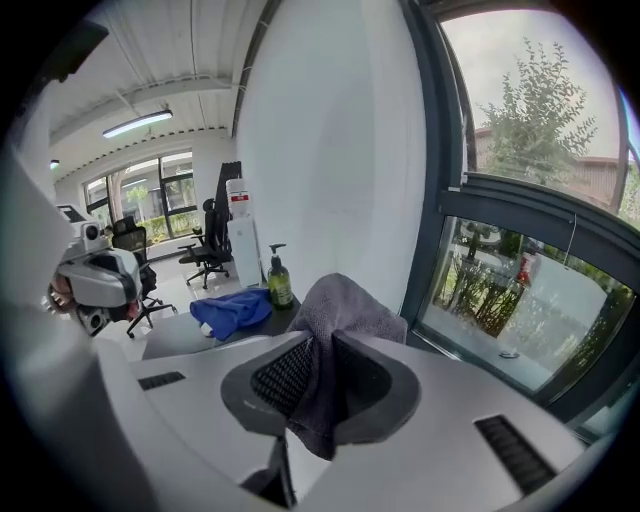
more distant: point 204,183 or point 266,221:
Point 204,183
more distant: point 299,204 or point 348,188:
Point 299,204
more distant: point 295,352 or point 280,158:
Point 280,158
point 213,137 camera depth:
2.46 m
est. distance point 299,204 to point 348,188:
0.27 m
